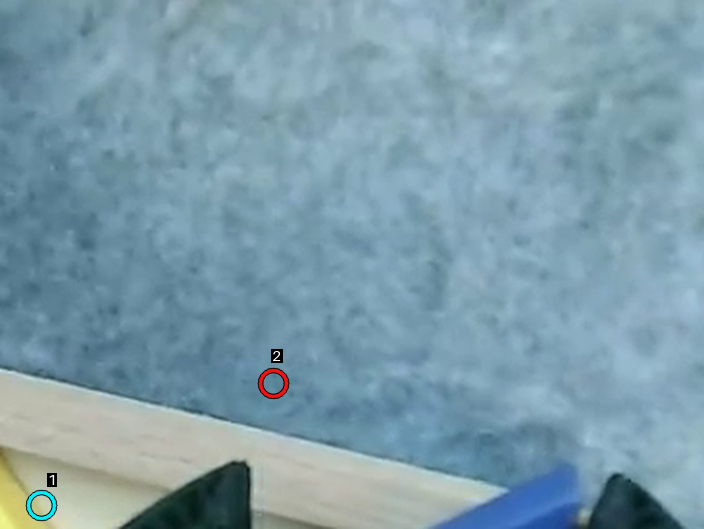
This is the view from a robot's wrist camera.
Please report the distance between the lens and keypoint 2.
0.136 m
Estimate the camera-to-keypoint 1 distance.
0.143 m
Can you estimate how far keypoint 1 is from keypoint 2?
0.047 m
